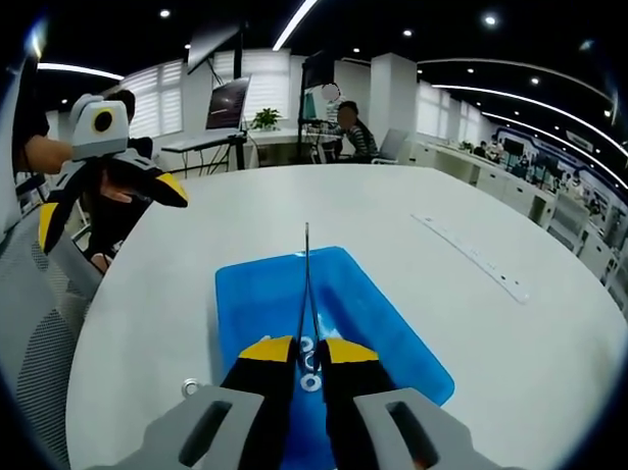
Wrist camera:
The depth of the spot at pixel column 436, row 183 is 27.3 in.
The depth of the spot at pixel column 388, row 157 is 83.3 in.
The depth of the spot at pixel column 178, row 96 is 114.4 in.
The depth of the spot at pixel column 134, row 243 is 11.1 in.
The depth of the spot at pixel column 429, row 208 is 18.0 in.
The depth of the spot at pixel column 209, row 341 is 6.4 in.
